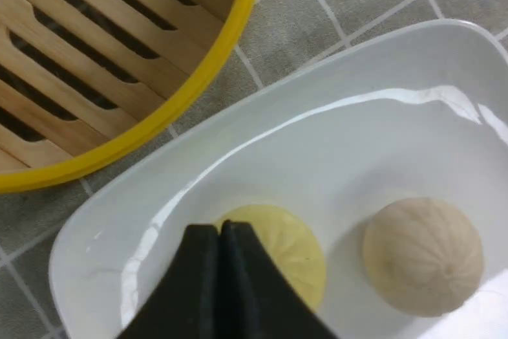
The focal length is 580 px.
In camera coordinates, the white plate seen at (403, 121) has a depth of 28.5 cm.
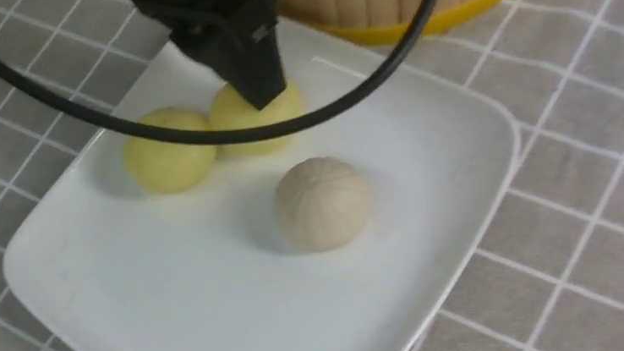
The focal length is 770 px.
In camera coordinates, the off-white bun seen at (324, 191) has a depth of 40.9 cm.
